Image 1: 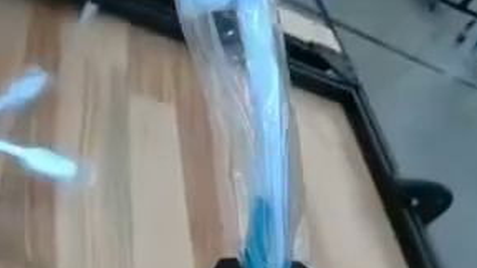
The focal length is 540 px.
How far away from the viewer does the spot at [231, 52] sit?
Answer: 3.9 inches.
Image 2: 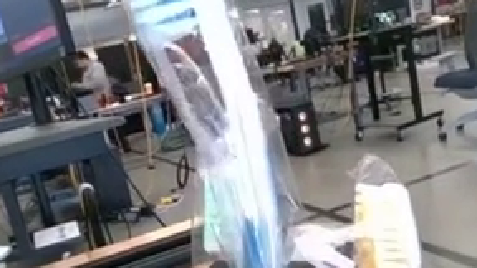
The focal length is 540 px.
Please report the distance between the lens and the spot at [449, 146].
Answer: 169.2 inches.
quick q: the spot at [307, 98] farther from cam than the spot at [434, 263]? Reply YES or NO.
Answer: YES.
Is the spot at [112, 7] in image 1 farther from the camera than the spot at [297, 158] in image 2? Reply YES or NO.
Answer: NO.
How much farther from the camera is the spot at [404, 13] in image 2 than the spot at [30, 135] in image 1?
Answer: 179.4 inches.
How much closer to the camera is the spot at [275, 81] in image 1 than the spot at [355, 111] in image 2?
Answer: 205.4 inches.
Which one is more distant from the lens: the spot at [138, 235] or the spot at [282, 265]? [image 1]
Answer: The spot at [138, 235].
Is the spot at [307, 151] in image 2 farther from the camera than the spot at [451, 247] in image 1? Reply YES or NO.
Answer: YES.
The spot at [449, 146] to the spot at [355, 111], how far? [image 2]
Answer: 46.7 inches.
